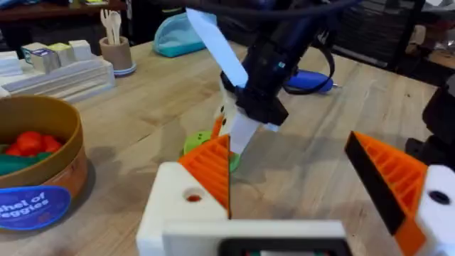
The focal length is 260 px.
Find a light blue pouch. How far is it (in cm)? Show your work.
Pixel: (178, 41)
Edge pixels: (169, 18), (181, 54)
Apparent span = sqrt((181 - 169)^2 + (54 - 18)^2) = 38 px
Actual span: about 9.4 cm
Distance from the camera = focal length * actual span / apparent span = 260 * 9.4 / 38 = 64.3 cm
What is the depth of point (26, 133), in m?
0.306
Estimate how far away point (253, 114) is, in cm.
28.5
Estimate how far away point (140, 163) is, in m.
0.380
